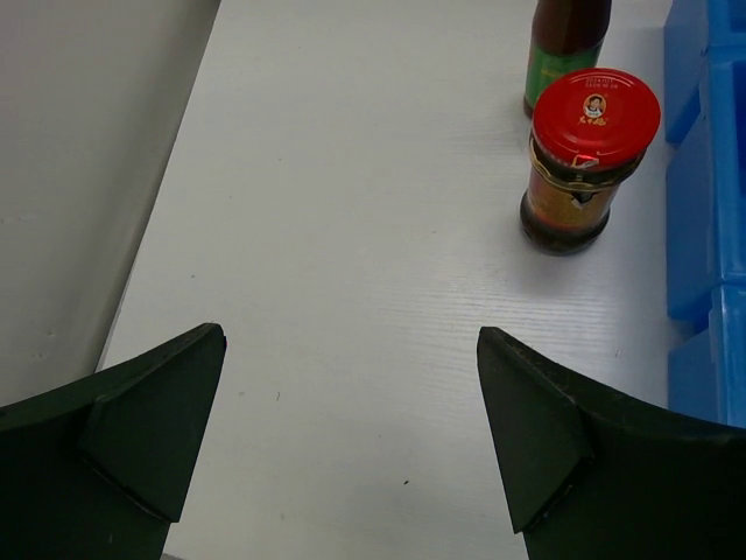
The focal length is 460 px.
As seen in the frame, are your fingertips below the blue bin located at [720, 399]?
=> No
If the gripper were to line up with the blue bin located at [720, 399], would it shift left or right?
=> Right
